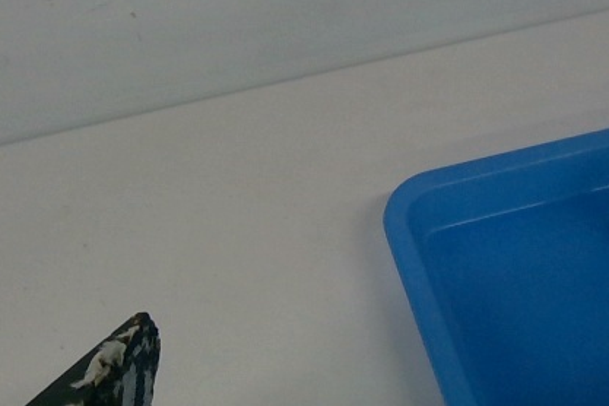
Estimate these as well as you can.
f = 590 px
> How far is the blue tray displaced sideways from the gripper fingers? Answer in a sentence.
Lining my fingers up with the blue tray takes a sideways move of 9.1 centimetres right.
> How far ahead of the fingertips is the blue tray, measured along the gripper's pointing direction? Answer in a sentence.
Along where the gripper points, the separation between its tips and the blue tray is 18.9 centimetres.
